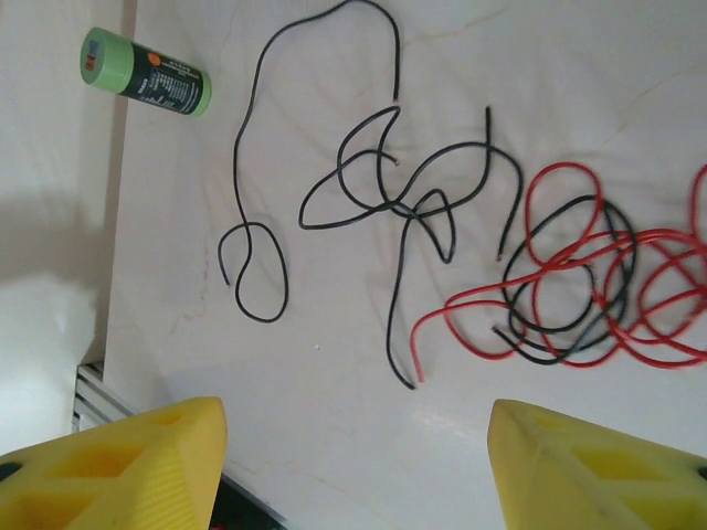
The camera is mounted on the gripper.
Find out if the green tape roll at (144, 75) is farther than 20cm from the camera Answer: yes
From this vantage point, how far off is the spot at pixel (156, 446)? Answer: 6.9cm
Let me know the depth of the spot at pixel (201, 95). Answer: 44.1cm
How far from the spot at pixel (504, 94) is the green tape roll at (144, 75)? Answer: 31.5cm
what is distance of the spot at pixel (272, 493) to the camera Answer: 40.0cm
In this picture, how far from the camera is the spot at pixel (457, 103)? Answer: 29.3cm
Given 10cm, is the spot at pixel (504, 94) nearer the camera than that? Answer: no
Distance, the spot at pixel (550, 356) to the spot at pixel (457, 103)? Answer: 17.5cm
